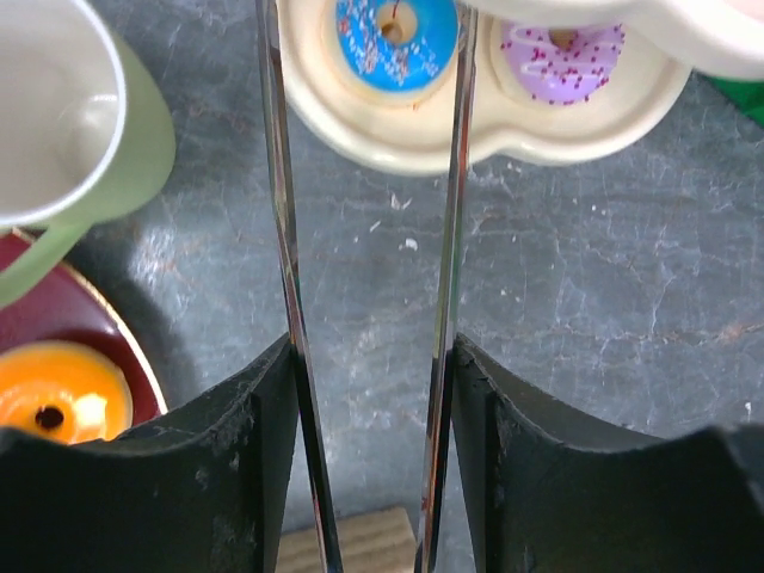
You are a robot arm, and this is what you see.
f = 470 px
Which way, left or right, should the view swing so the shot moves off the purple donut located at (561, 54) and onto the blue donut located at (396, 29)?
Answer: left
For a person facing the camera, which one is on their right, the blue donut located at (396, 29) or the purple donut located at (561, 54)?
Answer: the blue donut
